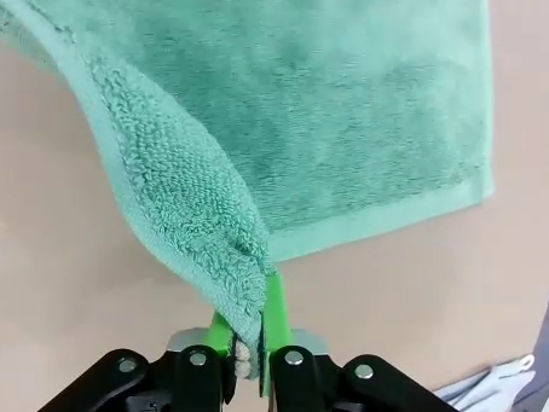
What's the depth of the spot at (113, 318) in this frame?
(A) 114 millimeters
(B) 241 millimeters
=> (B) 241 millimeters
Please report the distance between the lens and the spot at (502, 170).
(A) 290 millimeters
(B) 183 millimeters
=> (A) 290 millimeters
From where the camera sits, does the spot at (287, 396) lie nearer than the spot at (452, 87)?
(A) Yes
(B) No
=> (A) Yes
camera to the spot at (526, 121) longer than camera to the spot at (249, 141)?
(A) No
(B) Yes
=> (B) Yes
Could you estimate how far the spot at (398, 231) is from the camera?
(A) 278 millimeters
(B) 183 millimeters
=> (A) 278 millimeters
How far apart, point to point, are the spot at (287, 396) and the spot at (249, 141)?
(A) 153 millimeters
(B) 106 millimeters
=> (A) 153 millimeters
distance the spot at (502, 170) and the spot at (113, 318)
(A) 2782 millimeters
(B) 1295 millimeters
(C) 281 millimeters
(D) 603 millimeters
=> (C) 281 millimeters
